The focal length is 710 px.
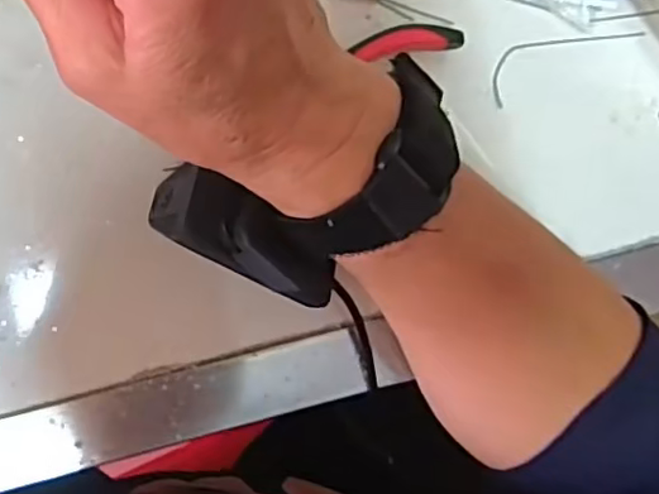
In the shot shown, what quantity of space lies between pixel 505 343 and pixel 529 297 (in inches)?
0.66

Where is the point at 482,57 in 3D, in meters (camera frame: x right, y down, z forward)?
(0.063, -0.083, 0.321)

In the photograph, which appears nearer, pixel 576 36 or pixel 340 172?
pixel 340 172

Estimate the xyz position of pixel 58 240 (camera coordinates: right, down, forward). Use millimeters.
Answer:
(-111, -2, 277)

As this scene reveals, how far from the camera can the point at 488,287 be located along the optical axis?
0.790 feet

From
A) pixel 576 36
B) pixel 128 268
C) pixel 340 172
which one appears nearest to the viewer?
pixel 340 172

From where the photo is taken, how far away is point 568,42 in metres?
0.334

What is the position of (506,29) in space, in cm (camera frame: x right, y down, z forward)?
(7.4, -9.5, 32.4)

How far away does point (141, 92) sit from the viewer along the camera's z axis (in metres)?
0.168

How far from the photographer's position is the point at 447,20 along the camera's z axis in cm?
31.6

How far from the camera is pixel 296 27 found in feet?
0.585

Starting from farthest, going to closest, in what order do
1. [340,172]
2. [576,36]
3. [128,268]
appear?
[576,36]
[128,268]
[340,172]

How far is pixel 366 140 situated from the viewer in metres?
0.208

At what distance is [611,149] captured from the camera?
0.345m

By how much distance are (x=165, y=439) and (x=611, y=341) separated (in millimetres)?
166

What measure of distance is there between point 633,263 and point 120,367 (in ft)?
0.736

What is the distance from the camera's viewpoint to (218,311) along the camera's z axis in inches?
11.76

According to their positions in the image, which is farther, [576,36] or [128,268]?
[576,36]

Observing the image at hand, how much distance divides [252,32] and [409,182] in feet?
0.232

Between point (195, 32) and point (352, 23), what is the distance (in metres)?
0.165

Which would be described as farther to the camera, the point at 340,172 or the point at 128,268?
the point at 128,268

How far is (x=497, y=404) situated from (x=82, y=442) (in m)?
0.156

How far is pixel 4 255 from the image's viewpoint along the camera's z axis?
27.0cm
